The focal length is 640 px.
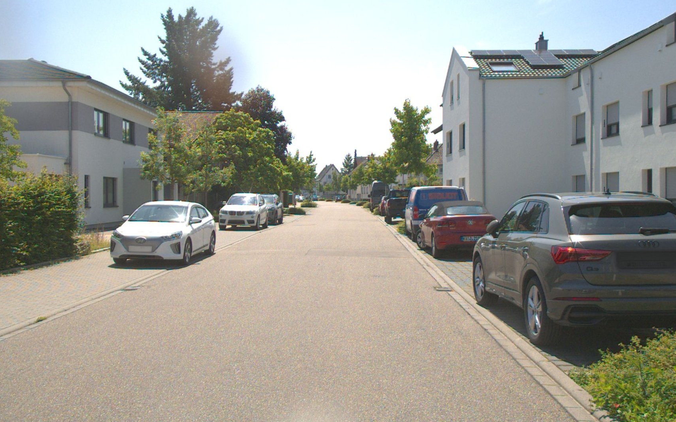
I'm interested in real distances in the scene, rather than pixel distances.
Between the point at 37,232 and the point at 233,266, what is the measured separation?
451 cm

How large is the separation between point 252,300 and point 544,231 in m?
4.76

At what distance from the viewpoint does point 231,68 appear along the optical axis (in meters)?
74.8

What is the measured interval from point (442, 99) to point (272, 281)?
3154 centimetres

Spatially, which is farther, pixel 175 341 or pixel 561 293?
pixel 175 341

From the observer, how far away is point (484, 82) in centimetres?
3302

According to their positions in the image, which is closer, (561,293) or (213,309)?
(561,293)

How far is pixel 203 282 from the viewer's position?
12.5m

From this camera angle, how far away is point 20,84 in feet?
90.6

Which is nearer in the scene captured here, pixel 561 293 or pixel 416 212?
pixel 561 293

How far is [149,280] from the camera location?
12.9m

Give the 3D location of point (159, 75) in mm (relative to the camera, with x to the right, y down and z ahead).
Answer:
(-20554, -14802, 73361)

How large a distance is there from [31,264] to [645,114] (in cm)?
2185

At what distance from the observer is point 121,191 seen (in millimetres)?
33850

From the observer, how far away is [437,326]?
8083 mm

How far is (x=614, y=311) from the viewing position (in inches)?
231

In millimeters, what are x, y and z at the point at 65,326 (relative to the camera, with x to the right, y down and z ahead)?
(-3554, 1436, 8359)

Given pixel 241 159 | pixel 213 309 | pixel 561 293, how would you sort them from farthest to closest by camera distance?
1. pixel 241 159
2. pixel 213 309
3. pixel 561 293

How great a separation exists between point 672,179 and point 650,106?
3.17m

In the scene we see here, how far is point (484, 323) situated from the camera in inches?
331

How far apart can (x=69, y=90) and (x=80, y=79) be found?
112 cm

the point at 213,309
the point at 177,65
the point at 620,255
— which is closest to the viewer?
the point at 620,255

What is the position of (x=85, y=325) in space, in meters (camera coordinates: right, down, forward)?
(-3.27, 1.42, 8.30)
